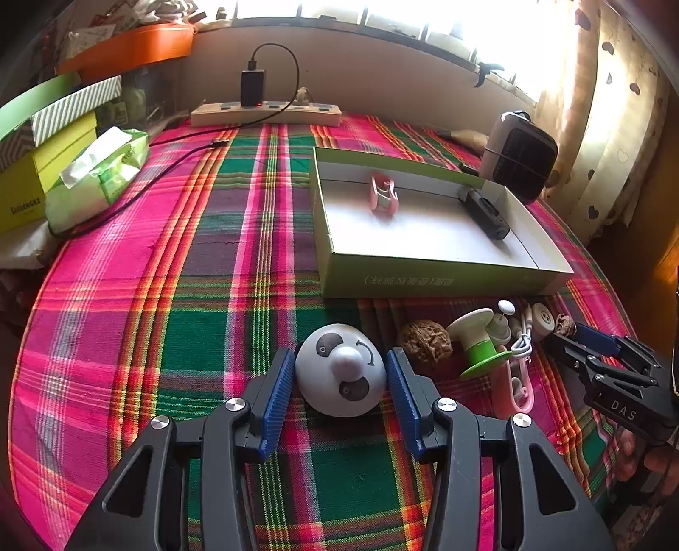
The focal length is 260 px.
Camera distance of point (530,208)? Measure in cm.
I'd say 35 centimeters.
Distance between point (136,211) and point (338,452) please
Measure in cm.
Estimated: 24 centimeters.
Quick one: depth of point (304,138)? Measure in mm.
Approximately 313 millimeters.
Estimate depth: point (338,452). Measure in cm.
The depth is 10 centimeters.
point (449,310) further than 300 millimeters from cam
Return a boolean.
false
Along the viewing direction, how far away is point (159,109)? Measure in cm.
It's roughly 33 centimeters from the lens.
